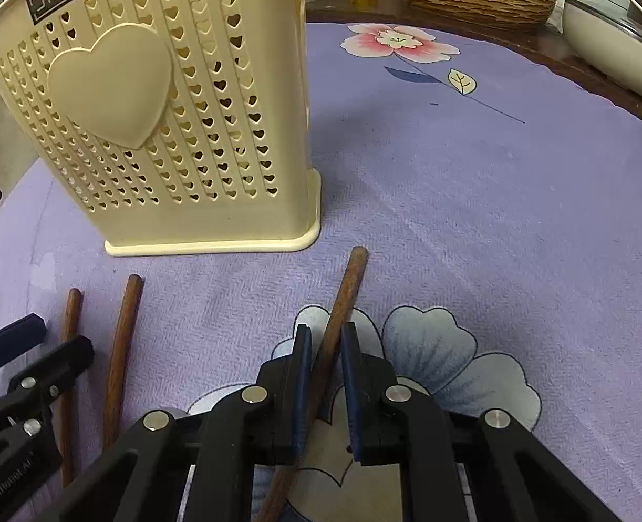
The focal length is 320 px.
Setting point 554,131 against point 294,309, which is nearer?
point 294,309

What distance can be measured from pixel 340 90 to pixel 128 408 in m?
0.278

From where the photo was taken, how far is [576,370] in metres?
0.105

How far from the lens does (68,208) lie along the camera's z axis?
7.79 inches

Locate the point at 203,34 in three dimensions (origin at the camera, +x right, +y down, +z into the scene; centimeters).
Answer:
(-3.5, -6.5, 7.2)

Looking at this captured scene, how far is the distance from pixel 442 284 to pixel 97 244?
0.203 m

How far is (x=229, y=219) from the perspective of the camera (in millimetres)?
144

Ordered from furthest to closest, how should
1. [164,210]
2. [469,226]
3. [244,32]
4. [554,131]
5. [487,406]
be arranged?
[554,131]
[469,226]
[164,210]
[487,406]
[244,32]

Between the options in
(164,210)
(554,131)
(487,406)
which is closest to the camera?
(487,406)

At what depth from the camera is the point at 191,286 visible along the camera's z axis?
0.151 meters

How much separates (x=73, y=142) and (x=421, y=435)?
16.1 cm

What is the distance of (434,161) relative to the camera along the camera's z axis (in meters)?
0.191

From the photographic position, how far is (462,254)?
5.87 inches

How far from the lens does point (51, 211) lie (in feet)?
0.656

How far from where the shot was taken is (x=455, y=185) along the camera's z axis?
0.178 metres

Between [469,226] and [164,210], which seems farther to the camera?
[469,226]

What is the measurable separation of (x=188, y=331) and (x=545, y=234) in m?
0.193

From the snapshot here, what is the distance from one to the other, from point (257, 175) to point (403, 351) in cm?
9.1

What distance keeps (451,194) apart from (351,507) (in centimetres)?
16.4

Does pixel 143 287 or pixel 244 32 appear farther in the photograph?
pixel 143 287

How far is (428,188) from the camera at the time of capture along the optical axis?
177mm

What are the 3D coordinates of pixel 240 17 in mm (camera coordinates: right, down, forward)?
(-23, -67, 69)

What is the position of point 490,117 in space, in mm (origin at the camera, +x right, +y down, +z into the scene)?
(141, -118, 222)
